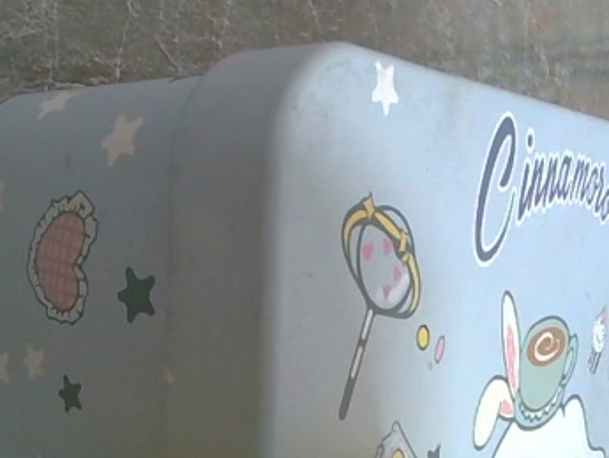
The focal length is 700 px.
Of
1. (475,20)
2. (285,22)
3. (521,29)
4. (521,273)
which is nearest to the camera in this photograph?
(521,273)

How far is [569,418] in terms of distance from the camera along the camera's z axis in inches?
6.26

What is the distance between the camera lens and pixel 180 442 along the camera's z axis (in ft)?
0.26

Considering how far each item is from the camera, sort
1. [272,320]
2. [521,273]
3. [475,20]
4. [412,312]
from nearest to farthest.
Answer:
[272,320] → [412,312] → [521,273] → [475,20]

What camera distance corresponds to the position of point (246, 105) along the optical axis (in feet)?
0.24

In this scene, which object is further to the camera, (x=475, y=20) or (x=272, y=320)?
(x=475, y=20)

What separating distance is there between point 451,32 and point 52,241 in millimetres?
217

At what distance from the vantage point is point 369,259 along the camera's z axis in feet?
0.28

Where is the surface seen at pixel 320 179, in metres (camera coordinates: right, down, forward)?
(0.002, -0.005, 0.074)

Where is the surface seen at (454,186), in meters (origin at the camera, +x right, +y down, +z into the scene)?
(0.020, -0.006, 0.100)

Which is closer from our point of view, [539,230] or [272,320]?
[272,320]

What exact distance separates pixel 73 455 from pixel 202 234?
0.131 ft

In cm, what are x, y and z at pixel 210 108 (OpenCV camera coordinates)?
(-1.0, -1.3, 7.5)

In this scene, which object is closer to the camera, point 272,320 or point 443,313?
point 272,320

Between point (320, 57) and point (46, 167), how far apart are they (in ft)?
0.14

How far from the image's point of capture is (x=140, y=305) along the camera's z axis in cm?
8.2

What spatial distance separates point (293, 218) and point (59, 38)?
8.3 cm

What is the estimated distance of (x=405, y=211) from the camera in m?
0.09

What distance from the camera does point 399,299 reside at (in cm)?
9.0

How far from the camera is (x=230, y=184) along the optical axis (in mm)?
72

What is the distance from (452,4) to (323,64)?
217mm

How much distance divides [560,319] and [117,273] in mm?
97

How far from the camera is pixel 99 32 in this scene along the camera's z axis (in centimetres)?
13.8
